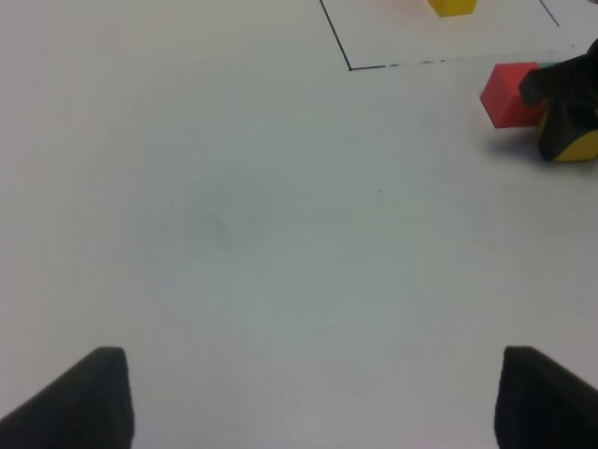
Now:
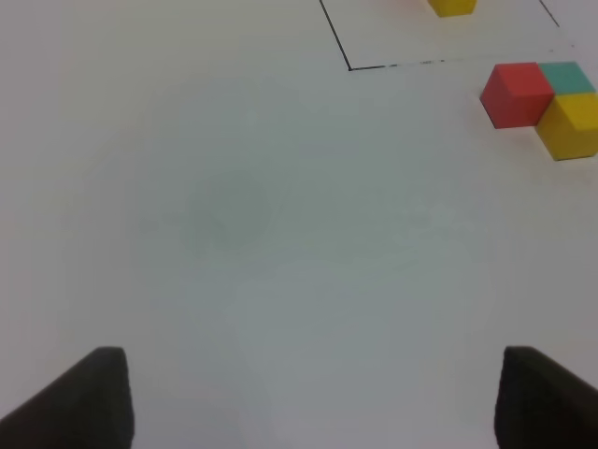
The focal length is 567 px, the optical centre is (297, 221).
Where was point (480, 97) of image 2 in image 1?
[481, 97]
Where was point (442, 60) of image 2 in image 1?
[442, 60]
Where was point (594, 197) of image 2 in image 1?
[594, 198]
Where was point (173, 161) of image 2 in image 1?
[173, 161]
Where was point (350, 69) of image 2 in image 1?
[350, 69]
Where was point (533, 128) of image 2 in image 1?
[533, 128]
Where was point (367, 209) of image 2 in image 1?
[367, 209]
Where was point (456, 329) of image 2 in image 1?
[455, 329]
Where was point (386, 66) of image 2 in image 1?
[386, 66]
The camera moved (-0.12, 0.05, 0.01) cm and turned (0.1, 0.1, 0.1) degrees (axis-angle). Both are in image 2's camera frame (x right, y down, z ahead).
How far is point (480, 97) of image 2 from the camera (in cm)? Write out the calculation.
Same point in image 1: (481, 97)
Lens distortion: small
Without the rotation = (481, 97) rotated by (-0.1, -0.1, -0.1) degrees = (480, 98)
Shift in y = 98 - 97 = 1 px, too small to triangulate
Estimated depth ≈ 50.0 cm
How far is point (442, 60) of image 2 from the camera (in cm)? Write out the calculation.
Same point in image 1: (442, 60)
Lens distortion: small
Without the rotation = (442, 60) rotated by (-0.1, -0.1, -0.1) degrees = (441, 61)
Shift in x = 441 - 442 = -1 px, too small to triangulate
Estimated depth ≈ 52.5 cm
